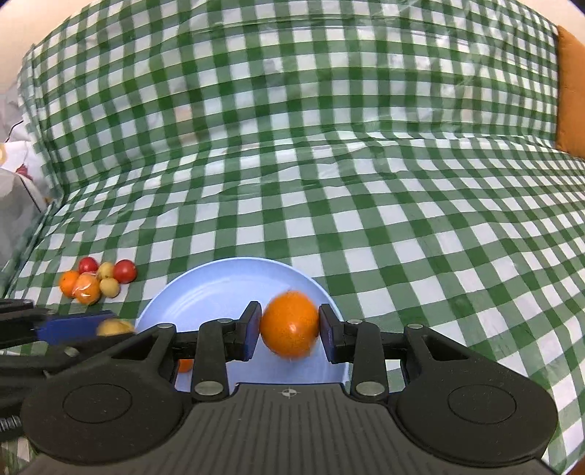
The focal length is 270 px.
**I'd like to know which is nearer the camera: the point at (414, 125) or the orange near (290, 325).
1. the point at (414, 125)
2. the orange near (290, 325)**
2

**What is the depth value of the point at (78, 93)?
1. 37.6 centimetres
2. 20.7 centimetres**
1

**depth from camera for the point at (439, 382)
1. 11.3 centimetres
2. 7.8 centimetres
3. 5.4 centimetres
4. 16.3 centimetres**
3

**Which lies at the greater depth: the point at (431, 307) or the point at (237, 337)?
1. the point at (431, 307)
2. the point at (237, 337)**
1

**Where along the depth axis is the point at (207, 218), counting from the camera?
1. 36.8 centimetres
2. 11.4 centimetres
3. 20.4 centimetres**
1

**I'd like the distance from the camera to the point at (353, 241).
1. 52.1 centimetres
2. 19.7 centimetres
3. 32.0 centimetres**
3

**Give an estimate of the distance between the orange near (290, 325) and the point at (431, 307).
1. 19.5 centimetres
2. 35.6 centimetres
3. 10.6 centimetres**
1

